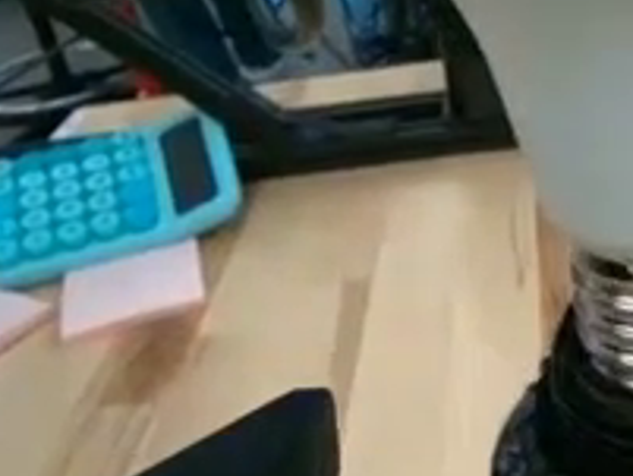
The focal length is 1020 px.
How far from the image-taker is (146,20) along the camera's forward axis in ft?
2.423

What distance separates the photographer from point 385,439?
0.470 metres

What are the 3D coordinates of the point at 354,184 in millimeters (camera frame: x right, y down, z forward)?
(29, -37, 718)

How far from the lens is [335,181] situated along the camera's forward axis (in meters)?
0.730

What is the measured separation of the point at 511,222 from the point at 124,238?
0.792ft

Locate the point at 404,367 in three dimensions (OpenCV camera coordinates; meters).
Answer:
(0.045, 0.064, 0.516)

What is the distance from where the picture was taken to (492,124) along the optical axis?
719mm

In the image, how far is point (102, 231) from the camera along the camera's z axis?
0.692 meters

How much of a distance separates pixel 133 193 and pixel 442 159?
0.203 metres

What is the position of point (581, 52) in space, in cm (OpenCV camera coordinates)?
(2.4, -1.7, 9.1)

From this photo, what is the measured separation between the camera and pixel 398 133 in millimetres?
734

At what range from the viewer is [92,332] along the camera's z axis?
0.618 meters

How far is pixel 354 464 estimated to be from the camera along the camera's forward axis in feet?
1.511

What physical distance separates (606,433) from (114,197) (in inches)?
24.22

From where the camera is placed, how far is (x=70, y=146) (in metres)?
0.756

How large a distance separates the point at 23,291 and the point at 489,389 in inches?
12.80

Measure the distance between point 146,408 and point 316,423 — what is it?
453mm
